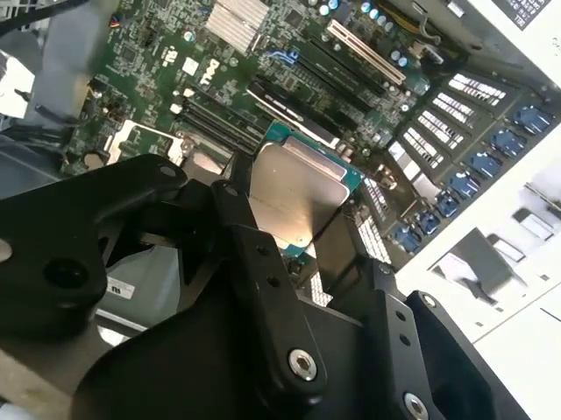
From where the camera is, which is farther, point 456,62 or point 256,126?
point 256,126

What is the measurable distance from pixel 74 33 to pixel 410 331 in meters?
0.388

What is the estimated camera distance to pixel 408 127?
0.351m

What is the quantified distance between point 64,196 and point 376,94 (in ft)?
1.046

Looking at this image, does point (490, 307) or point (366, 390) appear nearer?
point (366, 390)

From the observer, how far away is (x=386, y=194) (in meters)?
0.327

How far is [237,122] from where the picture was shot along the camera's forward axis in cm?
35.6

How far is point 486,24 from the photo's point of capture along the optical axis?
0.640ft

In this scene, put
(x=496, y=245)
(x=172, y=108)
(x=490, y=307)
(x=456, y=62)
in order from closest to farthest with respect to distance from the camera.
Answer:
(x=456, y=62), (x=172, y=108), (x=496, y=245), (x=490, y=307)

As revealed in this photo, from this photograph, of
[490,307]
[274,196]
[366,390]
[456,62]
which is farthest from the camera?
[490,307]

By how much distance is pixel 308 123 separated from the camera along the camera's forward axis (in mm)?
288

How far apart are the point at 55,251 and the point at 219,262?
39 millimetres

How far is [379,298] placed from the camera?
3.77 inches

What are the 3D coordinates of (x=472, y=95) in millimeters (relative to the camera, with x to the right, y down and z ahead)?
(159, -94, 283)

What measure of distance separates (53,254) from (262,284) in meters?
0.040

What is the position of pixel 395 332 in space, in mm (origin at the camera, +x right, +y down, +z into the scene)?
(28, 29, 82)

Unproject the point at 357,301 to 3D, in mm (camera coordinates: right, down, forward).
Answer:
(24, 29, 108)

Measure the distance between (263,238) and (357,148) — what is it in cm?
30.3

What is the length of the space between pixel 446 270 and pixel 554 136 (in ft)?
1.024

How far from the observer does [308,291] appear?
405 mm

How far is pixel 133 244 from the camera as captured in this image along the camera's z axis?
0.320ft

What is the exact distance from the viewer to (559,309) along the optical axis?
53.8cm

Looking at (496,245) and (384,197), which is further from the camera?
(496,245)
